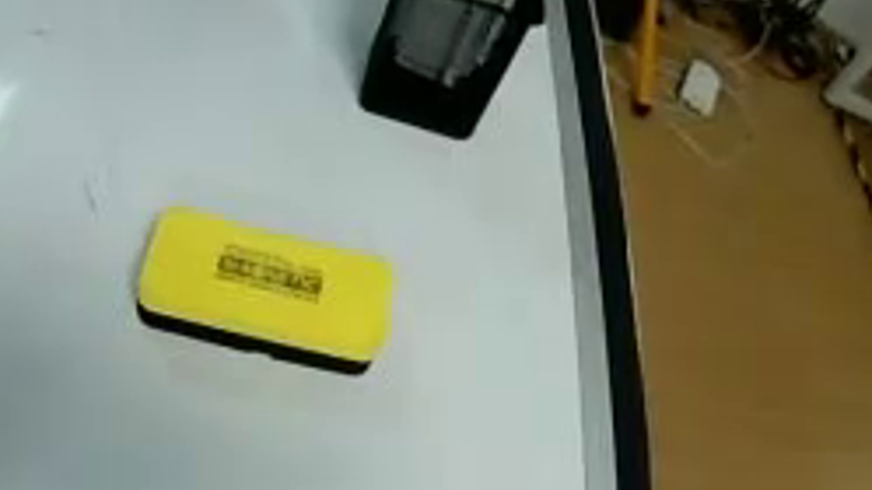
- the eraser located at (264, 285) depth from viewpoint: 12 inches
